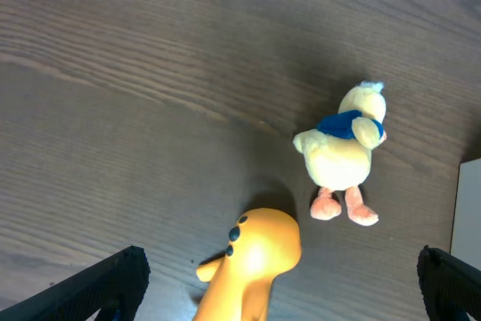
Along the approach axis only, how far from the fingertips to the fuzzy cloth duck @ (343, 152)?
Approx. 17.2 centimeters
State whether the fuzzy cloth duck @ (343, 152) appears left or right of the gripper.
Right
